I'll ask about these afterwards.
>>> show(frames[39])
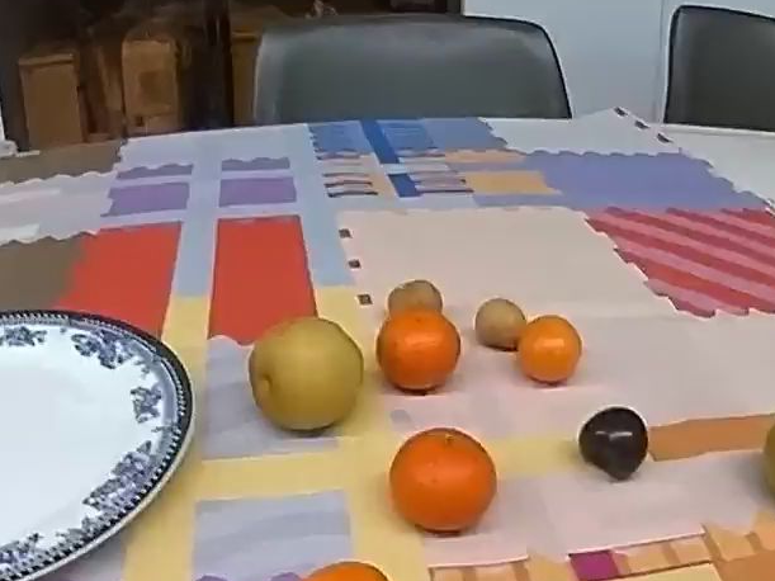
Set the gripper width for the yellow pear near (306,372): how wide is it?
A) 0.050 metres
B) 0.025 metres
A)
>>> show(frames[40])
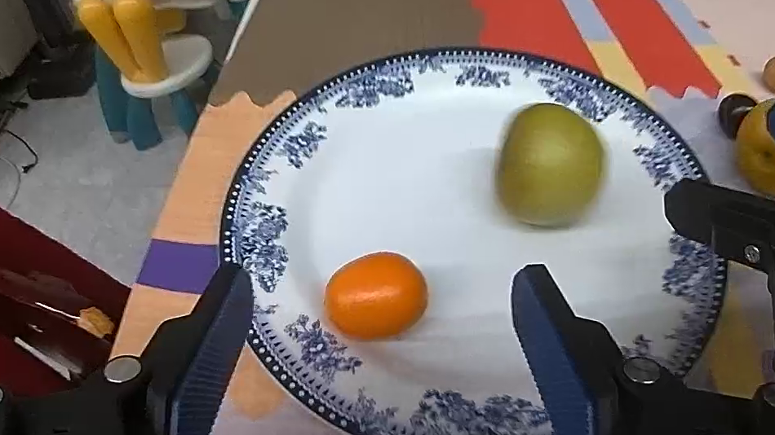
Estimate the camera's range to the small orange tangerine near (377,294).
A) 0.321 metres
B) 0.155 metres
B)
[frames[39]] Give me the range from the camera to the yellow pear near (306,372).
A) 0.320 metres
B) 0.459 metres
A)
